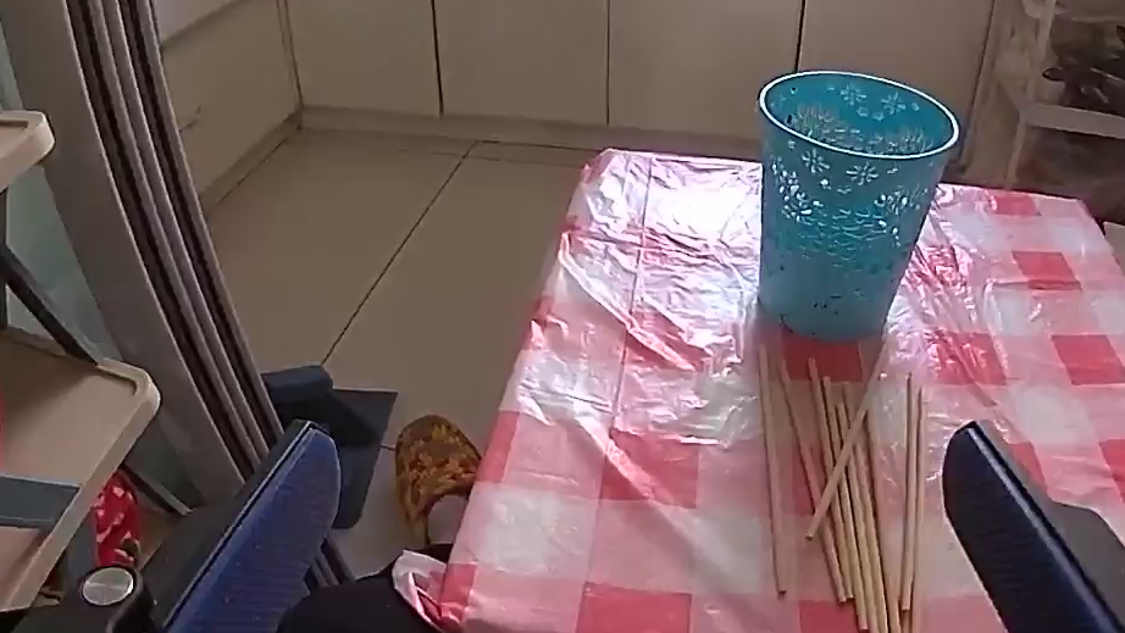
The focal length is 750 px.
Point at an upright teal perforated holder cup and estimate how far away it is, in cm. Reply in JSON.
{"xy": [849, 206], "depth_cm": 45.2}
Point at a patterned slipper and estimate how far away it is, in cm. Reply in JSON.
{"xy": [433, 472], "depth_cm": 80.9}
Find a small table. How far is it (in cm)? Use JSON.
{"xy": [592, 523], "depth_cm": 38.5}
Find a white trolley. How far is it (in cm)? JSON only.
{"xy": [1114, 126], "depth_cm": 110.4}
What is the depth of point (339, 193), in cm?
148.0
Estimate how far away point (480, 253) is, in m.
1.332
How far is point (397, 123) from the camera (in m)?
1.654
